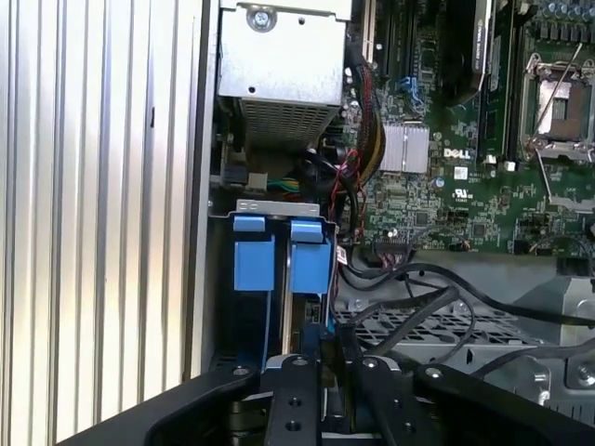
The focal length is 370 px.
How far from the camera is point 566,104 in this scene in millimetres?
354

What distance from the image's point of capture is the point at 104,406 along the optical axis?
33.9 centimetres

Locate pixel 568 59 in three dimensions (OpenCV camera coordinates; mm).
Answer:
(263, -164, 352)

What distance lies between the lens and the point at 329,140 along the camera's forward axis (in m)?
0.324

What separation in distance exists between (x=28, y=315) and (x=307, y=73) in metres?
0.325

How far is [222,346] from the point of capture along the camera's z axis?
29.9 centimetres

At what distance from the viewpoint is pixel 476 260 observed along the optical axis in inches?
14.42

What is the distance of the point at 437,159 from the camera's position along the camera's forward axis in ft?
1.127

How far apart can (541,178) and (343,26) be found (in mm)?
269

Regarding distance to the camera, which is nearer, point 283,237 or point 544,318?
point 283,237

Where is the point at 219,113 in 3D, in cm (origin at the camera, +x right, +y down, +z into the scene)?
(-4.1, -6.1, 19.7)

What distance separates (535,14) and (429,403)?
40.3 centimetres

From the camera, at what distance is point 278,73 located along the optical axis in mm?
184

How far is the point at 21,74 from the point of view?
0.321 metres

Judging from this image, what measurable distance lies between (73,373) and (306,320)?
0.261 m

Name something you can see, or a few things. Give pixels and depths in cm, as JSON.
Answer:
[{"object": "grey labelled power-supply box", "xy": [280, 65], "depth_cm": 18.4}]

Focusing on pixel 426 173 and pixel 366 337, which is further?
pixel 426 173

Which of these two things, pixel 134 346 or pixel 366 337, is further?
pixel 134 346
